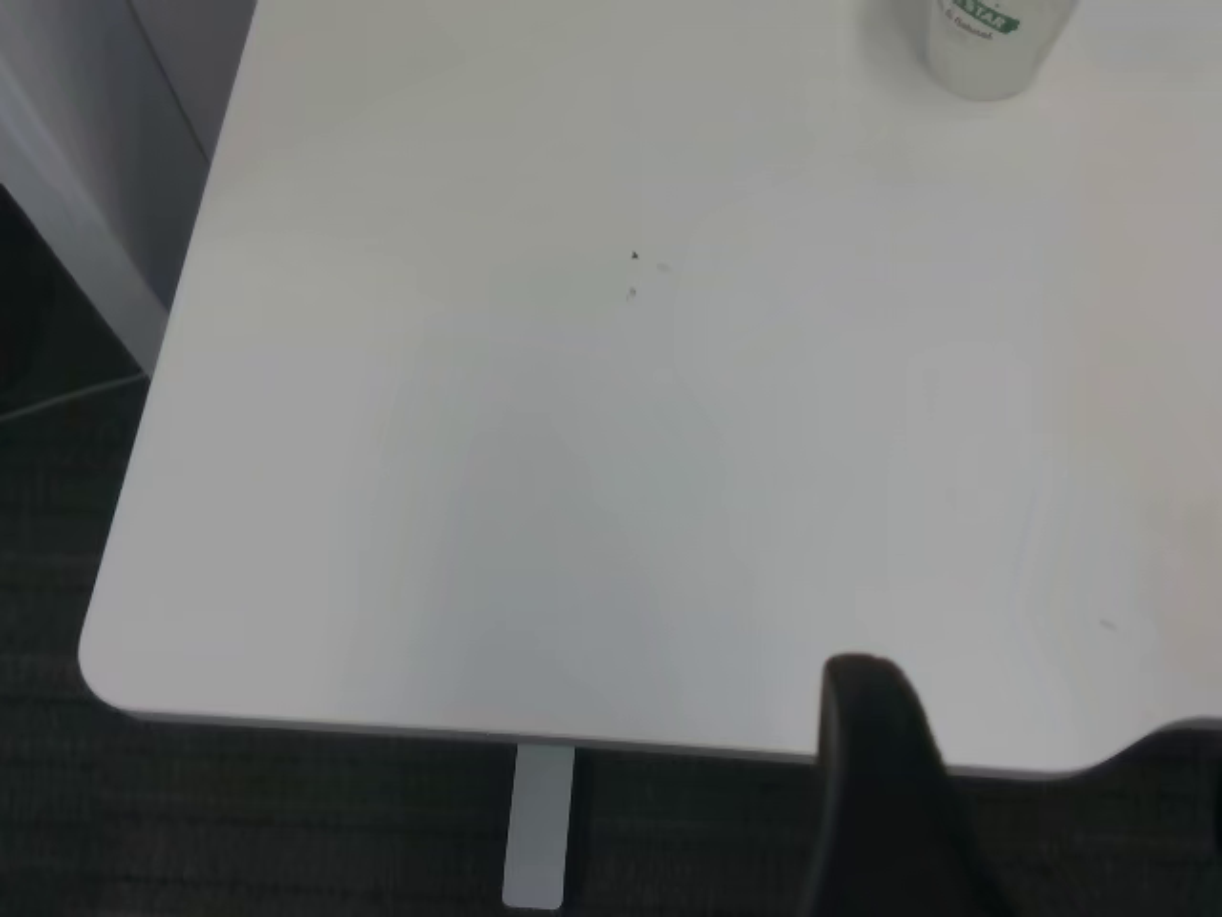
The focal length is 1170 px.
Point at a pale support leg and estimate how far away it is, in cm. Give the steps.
Location: (537, 849)
Edge pixels: (510, 825), (567, 829)
Apparent size = √((567 − 510)² + (829 − 825)²) = 57 px
True size ≈ 6.5 cm
Depth = focal length × true size / apparent size = 1170 × 6.5 / 57 = 133.4 cm
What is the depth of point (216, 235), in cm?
58.9
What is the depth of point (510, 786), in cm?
135.1
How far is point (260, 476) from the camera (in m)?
0.530
